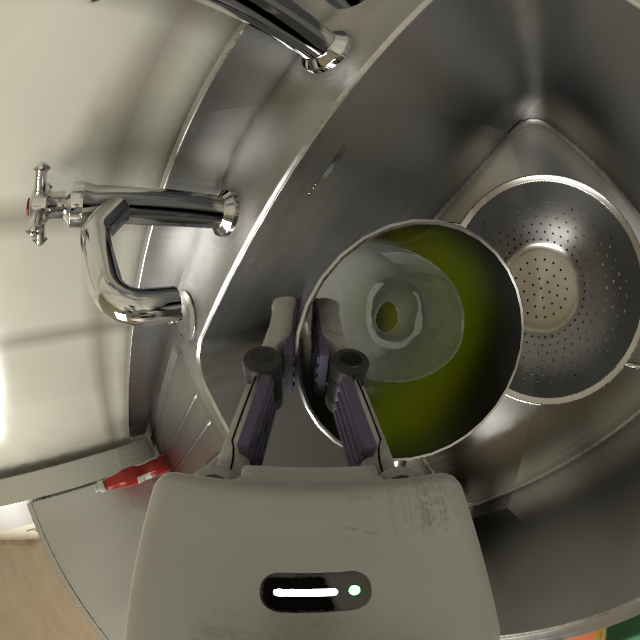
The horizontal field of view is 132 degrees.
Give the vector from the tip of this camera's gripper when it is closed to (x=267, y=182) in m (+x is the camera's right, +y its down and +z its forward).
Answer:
(-0.036, -0.121, 0.073)

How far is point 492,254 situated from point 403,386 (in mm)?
115

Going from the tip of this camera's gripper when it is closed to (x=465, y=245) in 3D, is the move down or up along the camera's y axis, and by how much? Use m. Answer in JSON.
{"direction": "up", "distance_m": 0.041}

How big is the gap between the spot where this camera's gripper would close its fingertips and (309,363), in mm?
29

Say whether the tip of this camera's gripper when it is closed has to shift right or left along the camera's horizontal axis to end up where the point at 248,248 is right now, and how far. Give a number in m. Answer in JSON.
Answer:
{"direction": "left", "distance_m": 0.058}

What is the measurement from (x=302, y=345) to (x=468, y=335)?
4.15 inches

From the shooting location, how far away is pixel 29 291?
0.623 ft

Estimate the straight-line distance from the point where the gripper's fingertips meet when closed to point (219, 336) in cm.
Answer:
23.5

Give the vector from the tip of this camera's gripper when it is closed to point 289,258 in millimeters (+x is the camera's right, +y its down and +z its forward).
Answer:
(-25, -72, 152)

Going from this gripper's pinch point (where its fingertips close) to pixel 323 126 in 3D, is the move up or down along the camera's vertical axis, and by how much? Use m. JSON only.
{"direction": "up", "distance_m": 0.149}

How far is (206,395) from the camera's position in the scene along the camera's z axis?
1.078 ft

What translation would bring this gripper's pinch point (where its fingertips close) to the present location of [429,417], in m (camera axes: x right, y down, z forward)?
(0.072, 0.051, 0.012)

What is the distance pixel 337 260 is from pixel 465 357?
0.114 meters

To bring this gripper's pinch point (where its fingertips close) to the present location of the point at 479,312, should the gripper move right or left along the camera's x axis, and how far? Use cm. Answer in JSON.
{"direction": "right", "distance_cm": 10.2}

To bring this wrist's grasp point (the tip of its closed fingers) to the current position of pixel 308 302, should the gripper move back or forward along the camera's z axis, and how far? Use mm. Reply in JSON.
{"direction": "back", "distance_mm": 35}

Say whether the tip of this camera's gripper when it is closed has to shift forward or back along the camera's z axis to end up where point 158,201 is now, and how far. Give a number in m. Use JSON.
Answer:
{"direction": "forward", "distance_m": 0.045}

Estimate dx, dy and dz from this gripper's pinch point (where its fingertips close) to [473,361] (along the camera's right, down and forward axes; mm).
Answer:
(100, 19, 13)

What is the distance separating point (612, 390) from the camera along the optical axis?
0.755 ft

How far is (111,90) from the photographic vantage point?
119 millimetres

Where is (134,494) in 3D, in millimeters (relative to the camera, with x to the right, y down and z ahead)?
(-550, 518, 579)
